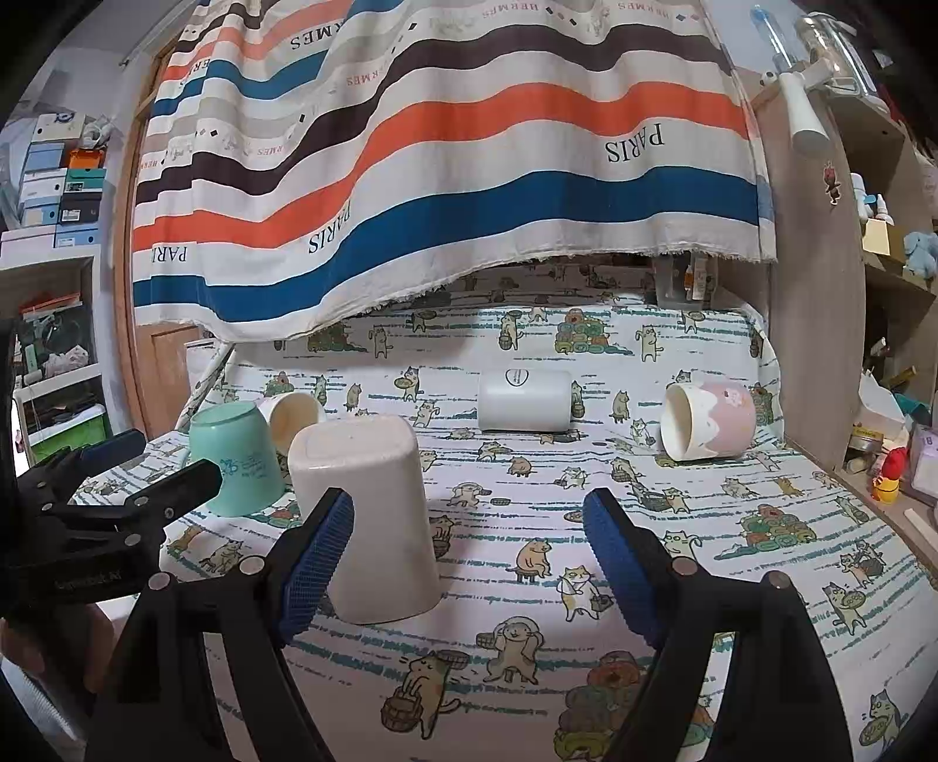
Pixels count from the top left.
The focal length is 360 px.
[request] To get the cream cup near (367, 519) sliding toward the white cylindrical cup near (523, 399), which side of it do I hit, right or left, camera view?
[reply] left
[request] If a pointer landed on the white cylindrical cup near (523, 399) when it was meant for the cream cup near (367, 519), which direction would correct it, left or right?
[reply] left
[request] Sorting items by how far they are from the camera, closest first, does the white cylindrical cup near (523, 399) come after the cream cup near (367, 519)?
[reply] yes
